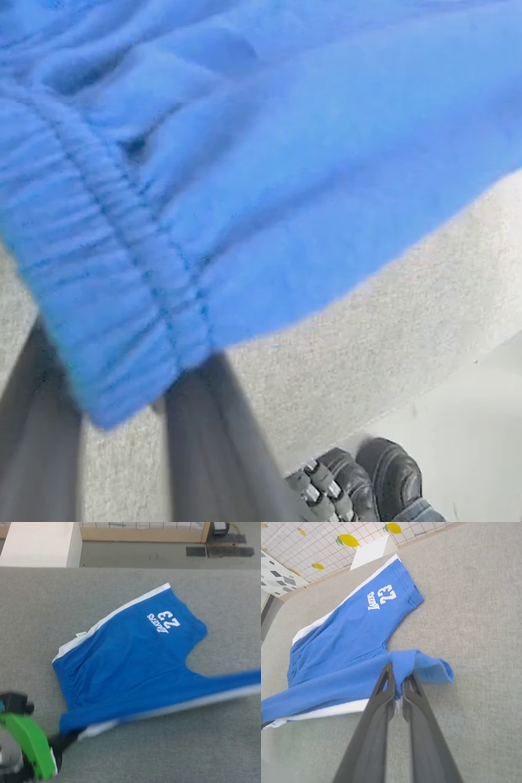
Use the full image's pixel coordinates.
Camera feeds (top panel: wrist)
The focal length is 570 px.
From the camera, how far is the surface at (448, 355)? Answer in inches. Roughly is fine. 15 in
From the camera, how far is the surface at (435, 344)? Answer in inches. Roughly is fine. 14 in
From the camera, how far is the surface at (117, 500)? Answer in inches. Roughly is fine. 7 in
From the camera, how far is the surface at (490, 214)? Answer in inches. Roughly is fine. 16 in
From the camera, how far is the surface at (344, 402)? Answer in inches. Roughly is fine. 11 in
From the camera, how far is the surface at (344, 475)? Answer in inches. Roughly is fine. 33 in
